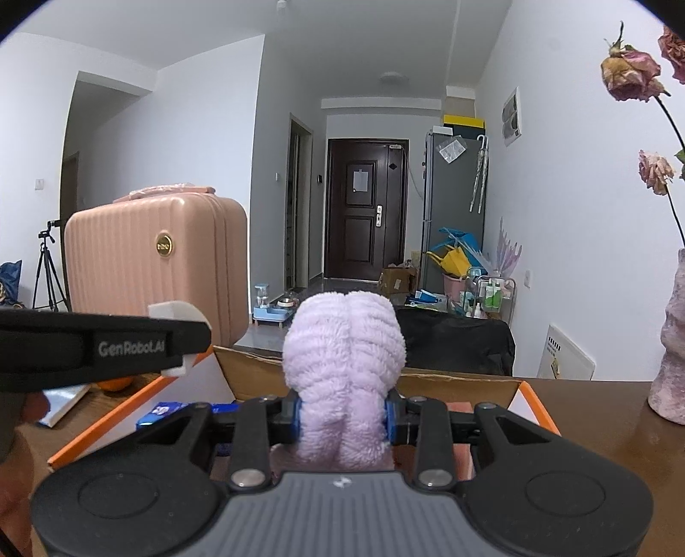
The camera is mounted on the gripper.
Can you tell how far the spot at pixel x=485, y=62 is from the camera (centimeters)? Roughly 202.5 cm.
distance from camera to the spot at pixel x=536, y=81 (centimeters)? I'd say 112.1 cm.
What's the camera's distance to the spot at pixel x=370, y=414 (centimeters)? Estimated at 10.5 cm.
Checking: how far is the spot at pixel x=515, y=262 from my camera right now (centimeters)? Looks like 171.4 cm.
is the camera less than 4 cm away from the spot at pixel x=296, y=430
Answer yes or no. no
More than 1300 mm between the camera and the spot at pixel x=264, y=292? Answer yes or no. yes
